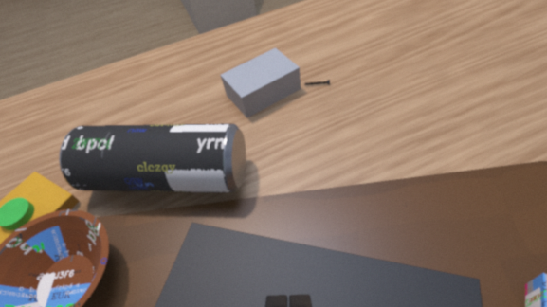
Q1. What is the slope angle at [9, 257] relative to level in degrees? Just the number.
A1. 54

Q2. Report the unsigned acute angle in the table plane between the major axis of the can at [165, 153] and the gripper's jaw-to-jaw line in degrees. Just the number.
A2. 5

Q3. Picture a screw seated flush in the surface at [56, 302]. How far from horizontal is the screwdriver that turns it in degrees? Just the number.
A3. 90

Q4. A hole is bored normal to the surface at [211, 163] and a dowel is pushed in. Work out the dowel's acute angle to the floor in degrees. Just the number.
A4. 45

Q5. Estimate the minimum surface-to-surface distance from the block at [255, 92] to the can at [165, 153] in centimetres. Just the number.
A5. 4.3

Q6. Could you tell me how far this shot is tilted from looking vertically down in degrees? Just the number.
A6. 39

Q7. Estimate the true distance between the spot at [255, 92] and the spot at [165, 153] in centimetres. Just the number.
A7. 10.8

